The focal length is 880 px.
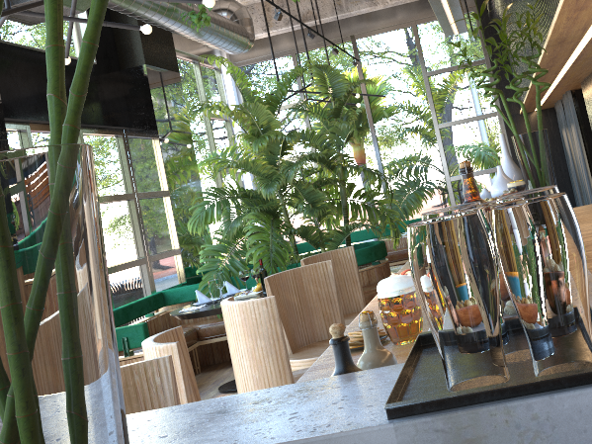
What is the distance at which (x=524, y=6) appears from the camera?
20.7 ft

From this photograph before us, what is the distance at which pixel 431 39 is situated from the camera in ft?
42.8

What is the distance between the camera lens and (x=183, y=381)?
2.86 m

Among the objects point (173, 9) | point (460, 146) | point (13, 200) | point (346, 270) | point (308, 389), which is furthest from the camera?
point (460, 146)

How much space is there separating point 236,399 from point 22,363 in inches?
21.3

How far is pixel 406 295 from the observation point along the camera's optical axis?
2.29m

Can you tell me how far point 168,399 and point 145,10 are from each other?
6.30 metres

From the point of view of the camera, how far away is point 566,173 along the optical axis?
12505 mm

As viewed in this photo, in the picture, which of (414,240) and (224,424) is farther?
(224,424)

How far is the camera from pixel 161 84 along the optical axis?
9.98m

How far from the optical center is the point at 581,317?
1.02m

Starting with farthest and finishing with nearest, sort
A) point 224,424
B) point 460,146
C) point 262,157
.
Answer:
point 460,146 > point 262,157 > point 224,424

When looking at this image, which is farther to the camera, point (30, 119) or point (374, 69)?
point (374, 69)

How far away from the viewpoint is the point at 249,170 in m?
9.85

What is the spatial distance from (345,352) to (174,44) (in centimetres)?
1068

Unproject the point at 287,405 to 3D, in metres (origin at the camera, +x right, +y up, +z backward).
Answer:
(-0.01, -0.24, -1.24)

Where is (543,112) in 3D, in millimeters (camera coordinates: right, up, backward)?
(3609, 1581, -12520)

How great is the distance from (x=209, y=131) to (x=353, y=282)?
24.1ft

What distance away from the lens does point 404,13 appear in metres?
13.0

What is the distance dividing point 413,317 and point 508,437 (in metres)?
1.30

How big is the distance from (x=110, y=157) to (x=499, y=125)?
613cm

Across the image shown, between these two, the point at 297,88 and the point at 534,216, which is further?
the point at 297,88

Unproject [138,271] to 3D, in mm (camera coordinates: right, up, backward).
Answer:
(-1649, -502, -9636)
